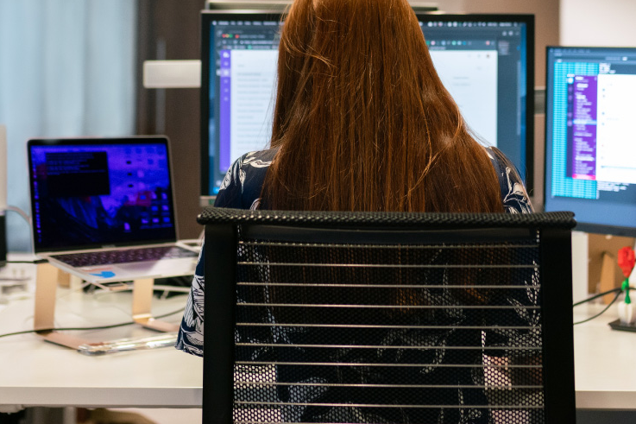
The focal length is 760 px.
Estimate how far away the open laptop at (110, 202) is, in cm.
145.6
